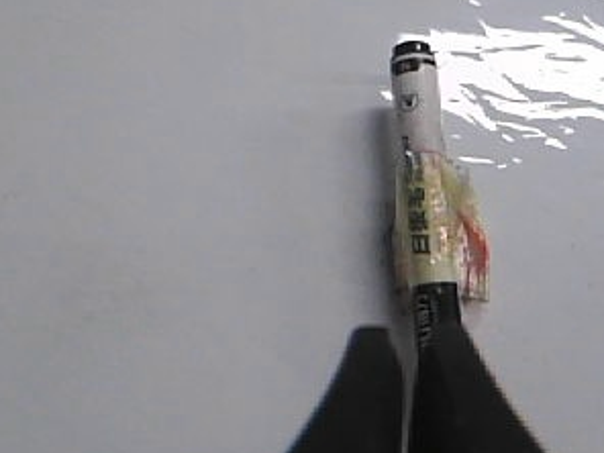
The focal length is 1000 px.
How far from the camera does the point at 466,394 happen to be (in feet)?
0.315

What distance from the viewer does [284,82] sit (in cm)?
34.8

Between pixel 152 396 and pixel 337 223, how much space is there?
0.252 feet

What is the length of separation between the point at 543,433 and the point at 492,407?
0.737ft

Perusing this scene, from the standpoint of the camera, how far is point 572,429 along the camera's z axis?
308mm

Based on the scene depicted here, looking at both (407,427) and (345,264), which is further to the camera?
(345,264)

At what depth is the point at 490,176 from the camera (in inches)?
13.19

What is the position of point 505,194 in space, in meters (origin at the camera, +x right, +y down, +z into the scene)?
(0.068, -0.010, 0.333)

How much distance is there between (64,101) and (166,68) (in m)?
0.035

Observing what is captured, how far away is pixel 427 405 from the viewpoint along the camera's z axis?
9.7 centimetres

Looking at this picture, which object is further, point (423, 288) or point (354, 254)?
point (354, 254)

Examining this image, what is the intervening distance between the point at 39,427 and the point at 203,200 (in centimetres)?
8.1

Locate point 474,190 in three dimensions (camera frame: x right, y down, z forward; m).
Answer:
(0.057, -0.012, 0.333)

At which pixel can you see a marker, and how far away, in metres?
[427,184], 0.306 metres

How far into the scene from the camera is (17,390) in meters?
0.316

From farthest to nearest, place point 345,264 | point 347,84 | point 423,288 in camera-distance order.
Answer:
point 347,84
point 345,264
point 423,288

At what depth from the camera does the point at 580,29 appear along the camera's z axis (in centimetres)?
35.3

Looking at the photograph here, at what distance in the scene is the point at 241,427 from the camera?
0.311 meters
